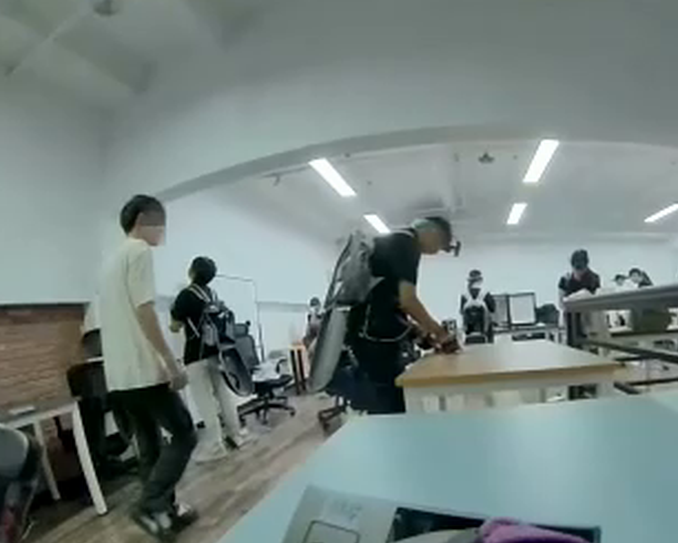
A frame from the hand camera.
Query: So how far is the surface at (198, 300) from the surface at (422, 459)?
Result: Approximately 2.88 metres
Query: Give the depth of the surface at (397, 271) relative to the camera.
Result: Approximately 1.66 metres
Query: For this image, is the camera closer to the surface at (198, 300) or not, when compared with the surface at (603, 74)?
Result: No
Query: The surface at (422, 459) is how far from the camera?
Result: Approximately 0.39 metres
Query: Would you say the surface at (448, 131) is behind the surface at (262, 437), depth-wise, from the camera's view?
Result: No
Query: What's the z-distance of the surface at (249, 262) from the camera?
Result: Approximately 5.12 metres
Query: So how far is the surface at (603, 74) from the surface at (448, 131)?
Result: Approximately 1.17 metres
